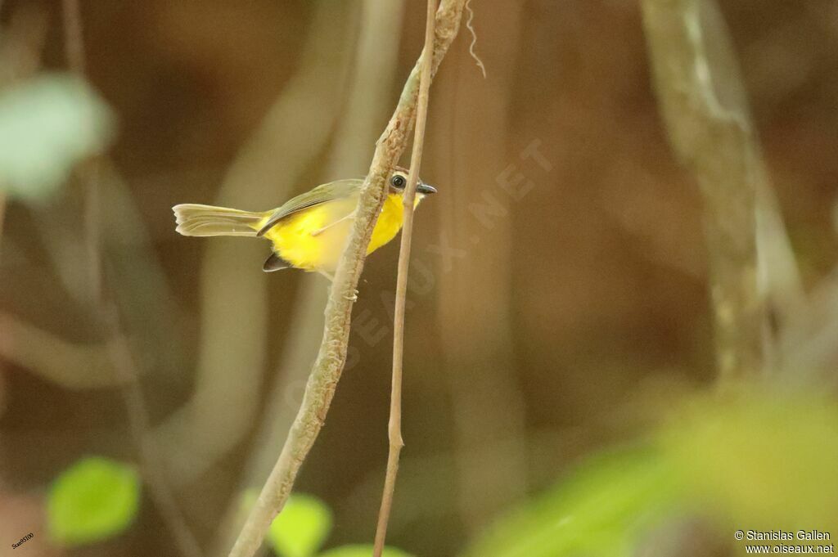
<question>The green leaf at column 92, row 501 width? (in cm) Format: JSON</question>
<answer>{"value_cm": 4}</answer>
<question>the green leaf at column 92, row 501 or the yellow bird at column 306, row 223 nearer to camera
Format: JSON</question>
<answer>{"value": "yellow bird"}</answer>
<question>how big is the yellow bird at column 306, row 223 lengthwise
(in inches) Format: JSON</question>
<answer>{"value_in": 4}</answer>
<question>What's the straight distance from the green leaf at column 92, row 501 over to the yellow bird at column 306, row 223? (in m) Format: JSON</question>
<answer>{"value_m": 0.22}</answer>
